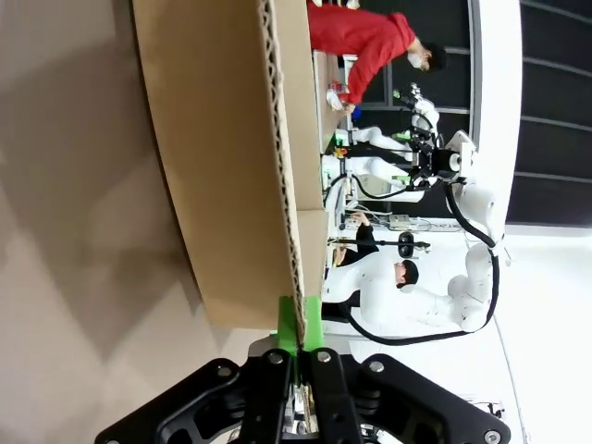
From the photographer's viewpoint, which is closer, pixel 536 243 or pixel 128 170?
pixel 128 170

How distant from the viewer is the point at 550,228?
177.39 inches

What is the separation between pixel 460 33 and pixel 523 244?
3363 millimetres

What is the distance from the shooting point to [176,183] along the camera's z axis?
24.6cm

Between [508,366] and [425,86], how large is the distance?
371.8 cm

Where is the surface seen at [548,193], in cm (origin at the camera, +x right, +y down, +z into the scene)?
(404.8, -53.5, 429.5)

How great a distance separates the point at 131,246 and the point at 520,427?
11.678ft

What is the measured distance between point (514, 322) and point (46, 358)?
4.384 m

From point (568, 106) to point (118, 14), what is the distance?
5.622 meters

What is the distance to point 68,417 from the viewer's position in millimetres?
152

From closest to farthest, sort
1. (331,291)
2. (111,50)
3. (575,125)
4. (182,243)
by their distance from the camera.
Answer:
(111,50)
(182,243)
(331,291)
(575,125)

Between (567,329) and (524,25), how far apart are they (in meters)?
4.049

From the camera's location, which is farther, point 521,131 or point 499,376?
point 521,131

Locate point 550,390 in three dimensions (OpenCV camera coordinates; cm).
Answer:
(262.7, 168.6, 242.7)

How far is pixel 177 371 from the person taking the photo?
0.283 m

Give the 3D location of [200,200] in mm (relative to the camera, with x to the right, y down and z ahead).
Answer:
(-73, -20, 248)

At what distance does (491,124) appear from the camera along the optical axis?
4.026 m

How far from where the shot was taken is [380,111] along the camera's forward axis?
4.576 m

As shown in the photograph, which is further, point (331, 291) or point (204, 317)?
point (331, 291)

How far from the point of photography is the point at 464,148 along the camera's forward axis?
65.5 centimetres

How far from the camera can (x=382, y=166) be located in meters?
2.011

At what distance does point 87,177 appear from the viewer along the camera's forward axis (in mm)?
182

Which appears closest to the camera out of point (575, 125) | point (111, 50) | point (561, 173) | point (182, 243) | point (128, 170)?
point (111, 50)
